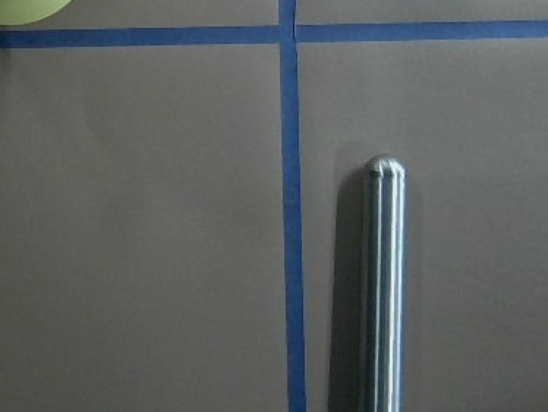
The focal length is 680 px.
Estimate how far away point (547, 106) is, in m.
0.379
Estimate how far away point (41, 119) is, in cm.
37.1
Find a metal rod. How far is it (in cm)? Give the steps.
Pixel: (383, 269)
Opposite edges: (362, 307), (402, 308)
Size in pixels = √((402 - 362)² + (308 - 307)²) = 40 px
True size ≈ 2.1 cm
Distance from the camera = focal length · true size / size in pixels = 680 · 2.1 / 40 = 35.7 cm
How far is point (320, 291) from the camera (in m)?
0.374
